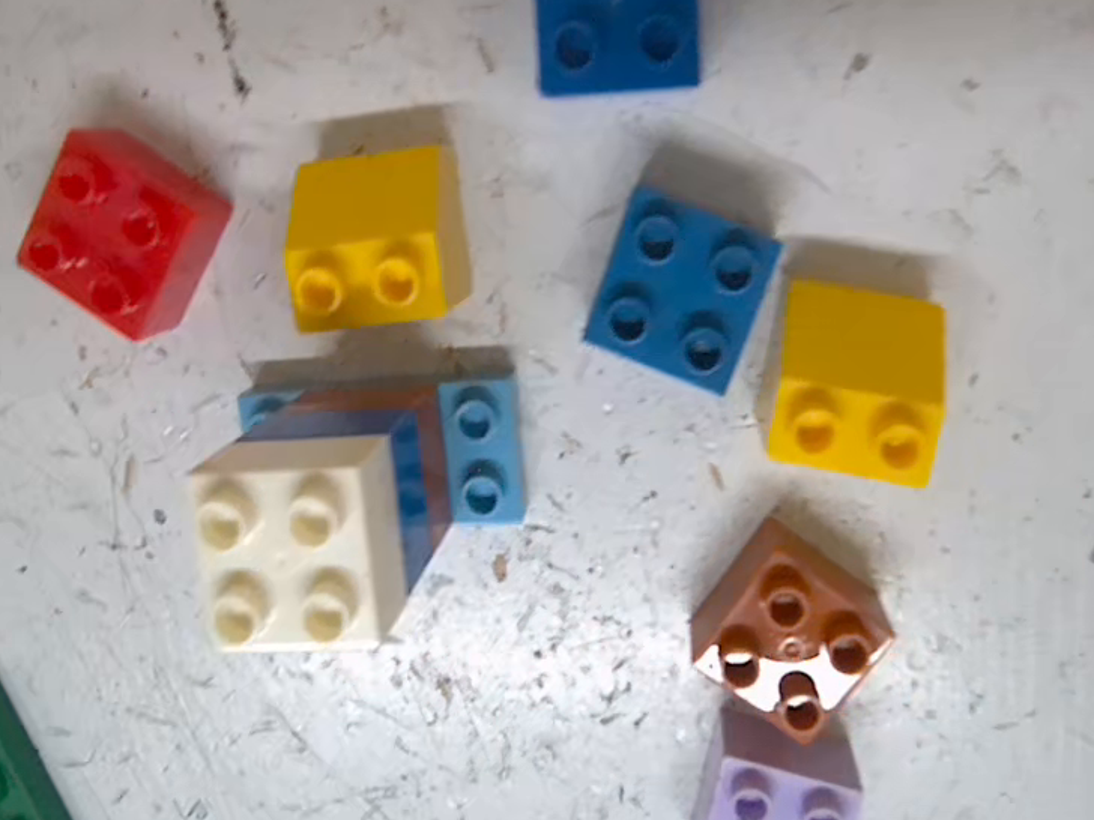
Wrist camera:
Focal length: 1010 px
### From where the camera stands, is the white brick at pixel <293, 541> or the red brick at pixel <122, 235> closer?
The white brick

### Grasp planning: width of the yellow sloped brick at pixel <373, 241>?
About 3.5 cm

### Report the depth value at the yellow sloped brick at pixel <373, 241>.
About 20.0 cm

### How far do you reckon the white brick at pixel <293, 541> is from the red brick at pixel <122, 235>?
About 8.2 cm

